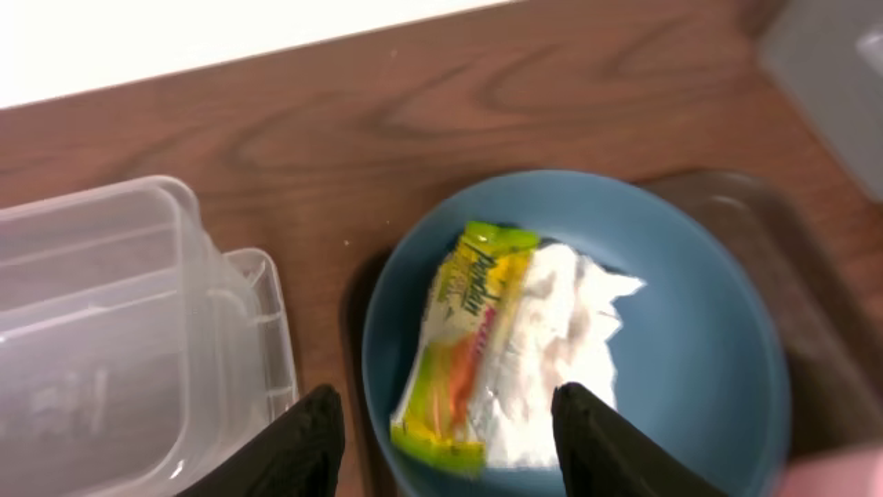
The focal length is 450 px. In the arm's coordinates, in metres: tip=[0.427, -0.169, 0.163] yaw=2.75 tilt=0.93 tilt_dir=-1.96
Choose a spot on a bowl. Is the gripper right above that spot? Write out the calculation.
Bowl: pixel (704, 395)
Going straight down, the gripper lands at: (441, 446)
Gap right in the image ≈ 0.133 m
Gap up in the image ≈ 0.024 m
Image right, in the arm's axes = (cos(yaw), sin(yaw)) = (cos(2.75), sin(2.75)) = (-0.924, 0.382)
Image up, in the arm's axes = (-sin(yaw), cos(yaw)) = (-0.382, -0.924)
Move = gap right · image right + gap up · image up = 0.133 · (-0.924, 0.382) + 0.024 · (-0.382, -0.924) = (-0.132, 0.029) m
Target = tip + move = (0.427, -0.169) + (-0.132, 0.029) = (0.295, -0.140) m
Distance to move = √((-0.132)² + 0.029²) = 0.135 m
Lined up (within 0.02 m)? 0.135 ≥ 0.02, so no
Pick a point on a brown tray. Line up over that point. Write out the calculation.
Brown tray: pixel (832, 344)
Going straight down, the gripper lands at: (441, 446)
Gap right in the image ≈ 0.231 m
Gap up in the image ≈ 0.059 m
Image right, in the arm's axes = (cos(yaw), sin(yaw)) = (cos(2.75), sin(2.75)) = (-0.924, 0.382)
Image up, in the arm's axes = (-sin(yaw), cos(yaw)) = (-0.382, -0.924)
Move = gap right · image right + gap up · image up = 0.231 · (-0.924, 0.382) + 0.059 · (-0.382, -0.924) = (-0.236, 0.034) m
Target = tip + move = (0.427, -0.169) + (-0.236, 0.034) = (0.191, -0.135) m
Distance to move = √((-0.236)² + 0.034²) = 0.238 m
Lined up before the move (within 0.02 m)? 0.238 ≥ 0.02, so no
